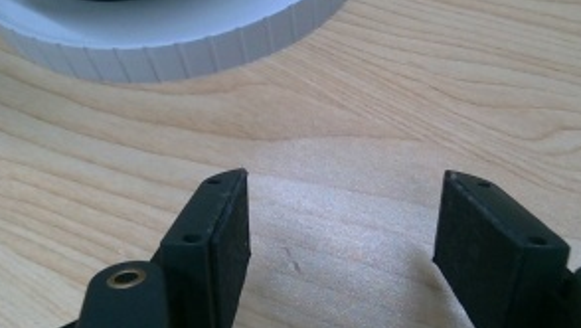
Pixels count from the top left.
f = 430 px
What distance separates the surface at column 497, row 240 from the camera? I need it in m.

0.074 meters

Let me know the depth of the surface at column 228, row 8. I need it in m.

0.151 meters

Quick one: the surface at column 261, row 141 or the surface at column 479, row 249, which is farther out from the camera?

The surface at column 261, row 141

From where this photo was taken, how far away is the surface at column 170, row 204? I need it in m.

0.126 meters

Which is the closer of the two, the surface at column 271, row 299 or the surface at column 427, row 139?

The surface at column 271, row 299

